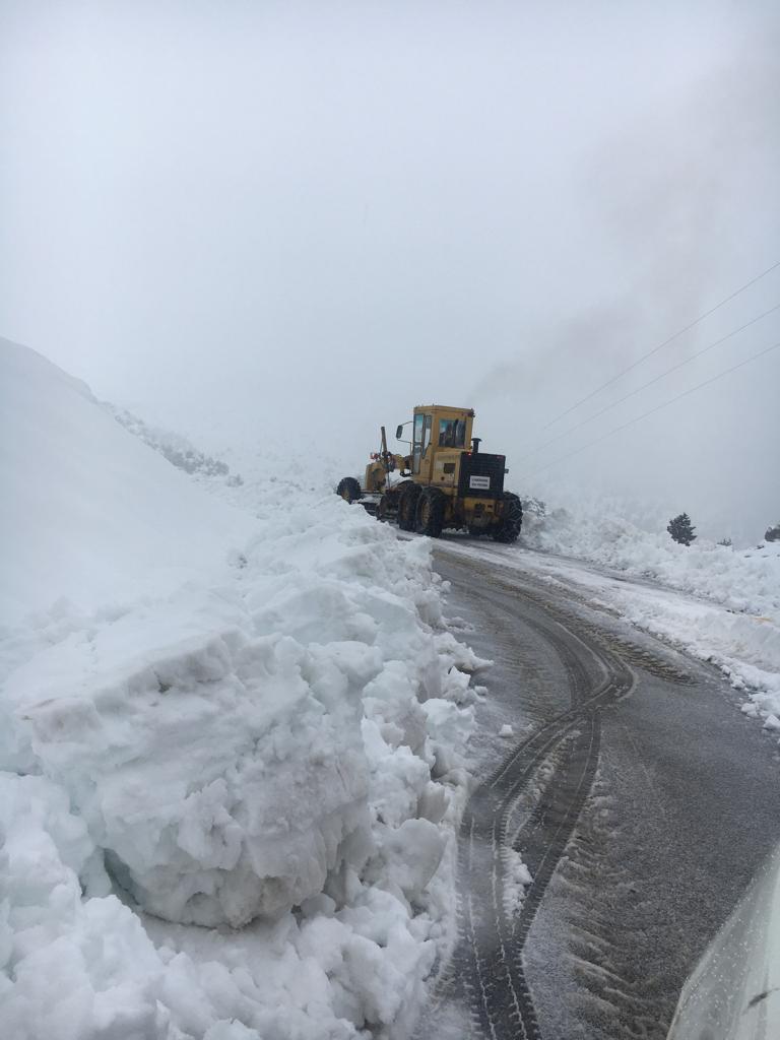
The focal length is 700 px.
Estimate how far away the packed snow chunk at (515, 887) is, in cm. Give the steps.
Endpoints: (509, 846), (510, 919)
Real size ~ 32.8 cm
Size in the image = sqrt((510 - 509)**2 + (919 - 846)**2) = 73 px
Distance = focal length * real size / size in the image = 700 * 32.8 / 73 = 314.5 cm
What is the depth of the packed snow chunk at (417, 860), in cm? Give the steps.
Endpoints: (417, 818), (417, 902)
Real size ~ 34.1 cm
Size in the image = 902 - 818 = 84 px
Distance = focal length * real size / size in the image = 700 * 34.1 / 84 = 284.2 cm
